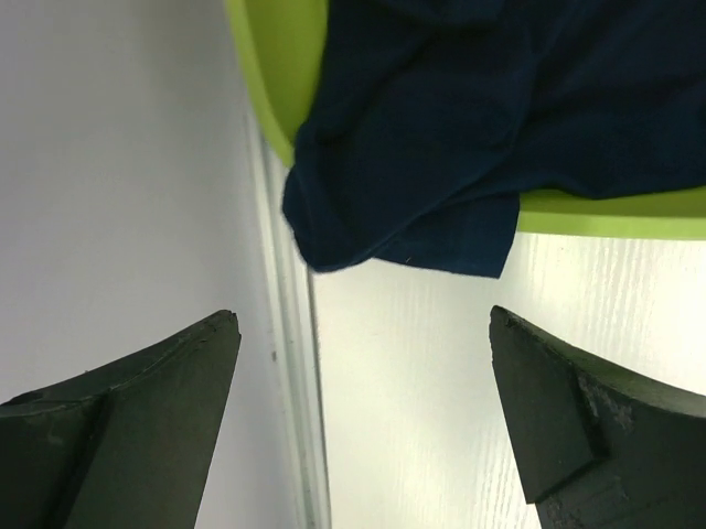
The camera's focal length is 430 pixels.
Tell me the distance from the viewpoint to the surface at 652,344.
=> Close to 9.6in.
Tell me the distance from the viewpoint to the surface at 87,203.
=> Close to 7.5in.
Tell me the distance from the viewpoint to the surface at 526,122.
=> Close to 7.9in.
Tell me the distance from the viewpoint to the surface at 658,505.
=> Close to 2.6in.
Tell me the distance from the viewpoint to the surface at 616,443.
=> Close to 2.9in.
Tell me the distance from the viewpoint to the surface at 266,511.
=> Close to 14.5in.
